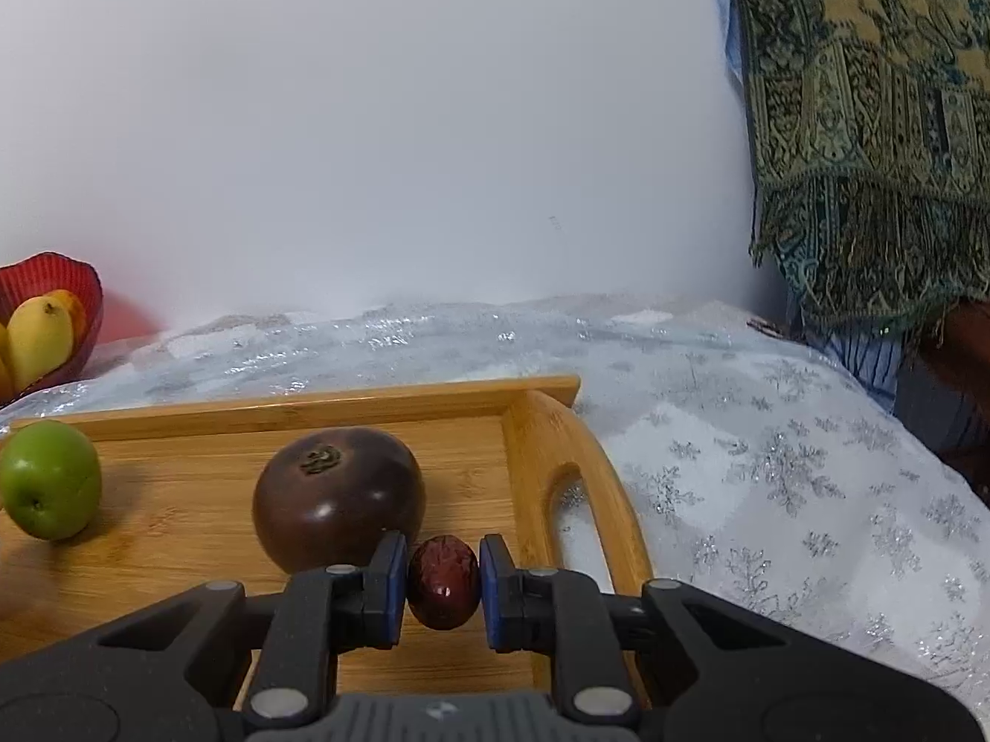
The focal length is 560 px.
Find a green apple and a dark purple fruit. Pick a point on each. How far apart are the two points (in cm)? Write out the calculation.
Green apple: pixel (50, 481), depth ~ 21.0 cm
Dark purple fruit: pixel (332, 491), depth ~ 19.0 cm
Gap across the image ~ 14.4 cm
Depth gap = 21.0 - 19.0 = 2.0 cm
Straight-line distance = sqrt(gap across the image**2 + depth gap**2) = sqrt(14.4**2 + 2.0**2) = 14.5 cm
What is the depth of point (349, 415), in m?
0.301
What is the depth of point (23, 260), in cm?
55.1
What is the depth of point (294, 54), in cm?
46.7
